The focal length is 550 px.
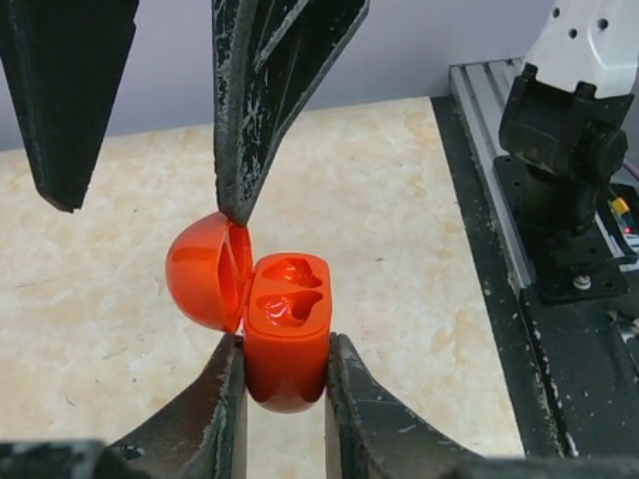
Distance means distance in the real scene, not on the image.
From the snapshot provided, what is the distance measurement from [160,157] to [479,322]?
45.1cm

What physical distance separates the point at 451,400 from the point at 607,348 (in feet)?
0.417

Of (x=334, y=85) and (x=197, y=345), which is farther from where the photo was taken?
(x=334, y=85)

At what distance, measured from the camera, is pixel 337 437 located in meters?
0.106

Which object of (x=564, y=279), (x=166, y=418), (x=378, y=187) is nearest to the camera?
(x=166, y=418)

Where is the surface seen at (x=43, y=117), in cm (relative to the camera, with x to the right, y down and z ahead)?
(-6.9, -3.0, 13.5)

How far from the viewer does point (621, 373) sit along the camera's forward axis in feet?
1.354

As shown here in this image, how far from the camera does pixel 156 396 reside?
0.448m

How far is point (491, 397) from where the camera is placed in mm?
416

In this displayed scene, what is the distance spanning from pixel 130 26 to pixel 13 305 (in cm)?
47.4

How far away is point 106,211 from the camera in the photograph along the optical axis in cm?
64.1

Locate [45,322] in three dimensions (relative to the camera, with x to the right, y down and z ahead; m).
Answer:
(-0.269, 0.082, 0.523)

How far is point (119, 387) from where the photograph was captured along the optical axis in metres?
0.459

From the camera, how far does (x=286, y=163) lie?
664 mm

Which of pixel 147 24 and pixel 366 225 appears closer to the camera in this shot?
pixel 366 225

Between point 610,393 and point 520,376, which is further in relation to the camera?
point 520,376

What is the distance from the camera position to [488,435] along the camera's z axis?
0.394 meters

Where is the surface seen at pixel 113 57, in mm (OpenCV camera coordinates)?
(-61, -54, 164)

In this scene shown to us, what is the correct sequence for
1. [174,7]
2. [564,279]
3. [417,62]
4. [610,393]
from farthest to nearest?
[417,62] > [174,7] > [564,279] > [610,393]

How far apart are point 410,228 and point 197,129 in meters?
0.344

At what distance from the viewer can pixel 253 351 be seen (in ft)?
0.390

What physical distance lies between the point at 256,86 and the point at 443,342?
0.366 metres

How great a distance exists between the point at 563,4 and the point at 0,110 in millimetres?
754
